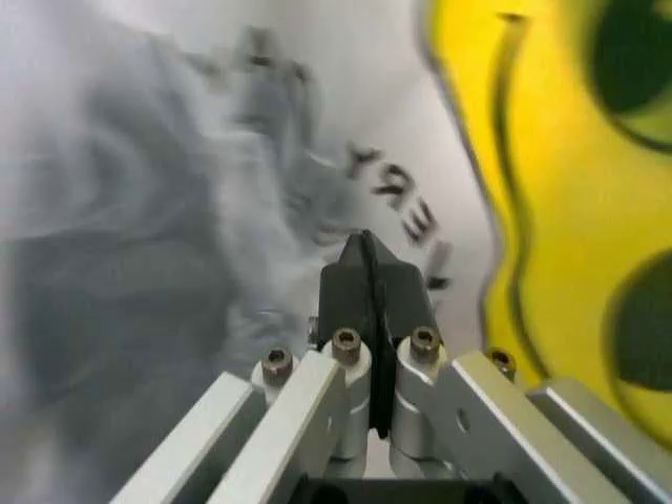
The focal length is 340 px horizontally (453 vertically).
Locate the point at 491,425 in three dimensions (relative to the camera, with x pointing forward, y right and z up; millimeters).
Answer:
(65, 30, -25)

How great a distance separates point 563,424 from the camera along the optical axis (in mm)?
69

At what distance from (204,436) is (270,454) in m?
0.01

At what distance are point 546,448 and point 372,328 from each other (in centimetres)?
4.9

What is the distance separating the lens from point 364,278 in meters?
0.12

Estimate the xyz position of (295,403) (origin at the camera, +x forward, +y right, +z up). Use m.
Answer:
(0.069, -0.008, -0.023)

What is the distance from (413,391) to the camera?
0.287 feet

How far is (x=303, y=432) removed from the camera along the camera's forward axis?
0.06 metres

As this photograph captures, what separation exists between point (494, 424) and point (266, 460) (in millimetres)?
42

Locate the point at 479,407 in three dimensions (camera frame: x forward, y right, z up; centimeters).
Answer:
(6.8, 2.9, -2.3)

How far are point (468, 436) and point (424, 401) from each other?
0.050 feet

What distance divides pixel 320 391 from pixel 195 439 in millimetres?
25

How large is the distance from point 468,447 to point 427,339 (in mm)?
24

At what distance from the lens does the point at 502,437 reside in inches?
2.47

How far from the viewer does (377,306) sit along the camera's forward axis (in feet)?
0.35

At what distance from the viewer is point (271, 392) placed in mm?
85

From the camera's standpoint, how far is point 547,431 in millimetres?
61

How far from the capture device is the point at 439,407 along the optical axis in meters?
0.08
